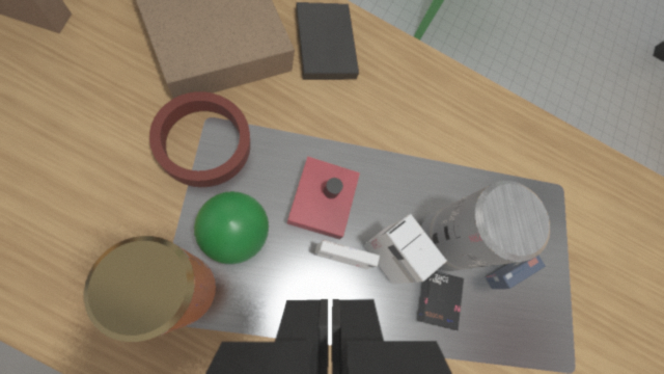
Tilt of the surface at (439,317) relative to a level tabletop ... 0°
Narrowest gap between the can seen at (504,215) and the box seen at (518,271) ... 2.5cm
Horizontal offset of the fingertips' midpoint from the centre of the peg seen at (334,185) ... 11.9cm
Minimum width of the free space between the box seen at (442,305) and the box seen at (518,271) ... 3.4cm
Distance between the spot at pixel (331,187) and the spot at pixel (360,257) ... 7.2cm
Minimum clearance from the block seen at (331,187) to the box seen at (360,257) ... 1.2cm
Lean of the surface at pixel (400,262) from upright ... 0°
